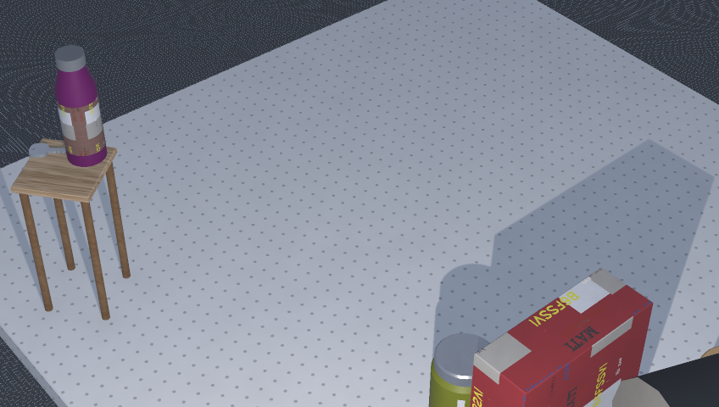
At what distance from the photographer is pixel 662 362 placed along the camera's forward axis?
4.650 ft

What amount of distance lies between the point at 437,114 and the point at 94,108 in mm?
576

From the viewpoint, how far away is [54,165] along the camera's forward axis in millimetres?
1381

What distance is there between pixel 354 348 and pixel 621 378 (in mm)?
331

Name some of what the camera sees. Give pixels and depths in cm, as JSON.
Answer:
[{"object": "jar", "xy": [454, 370], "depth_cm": 121.3}, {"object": "key", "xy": [43, 150], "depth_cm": 139.6}]

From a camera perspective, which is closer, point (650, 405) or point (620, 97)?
point (650, 405)

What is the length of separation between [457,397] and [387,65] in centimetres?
74.7

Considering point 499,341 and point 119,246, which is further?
point 119,246

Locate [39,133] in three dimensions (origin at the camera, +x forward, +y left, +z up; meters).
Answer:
(3.224, 0.806, 0.176)

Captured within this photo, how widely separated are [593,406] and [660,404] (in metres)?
0.54

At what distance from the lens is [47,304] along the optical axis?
1.47 metres

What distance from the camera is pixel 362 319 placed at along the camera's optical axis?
1.47 m

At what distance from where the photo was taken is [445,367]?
1.22 metres

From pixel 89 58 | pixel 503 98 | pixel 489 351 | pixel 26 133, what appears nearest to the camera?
pixel 489 351

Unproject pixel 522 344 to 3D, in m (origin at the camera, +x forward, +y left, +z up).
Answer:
(1.142, -0.146, -0.126)

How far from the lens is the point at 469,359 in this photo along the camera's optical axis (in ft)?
4.01

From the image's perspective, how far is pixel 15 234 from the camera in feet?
5.18

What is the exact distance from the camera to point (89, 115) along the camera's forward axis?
1341 mm
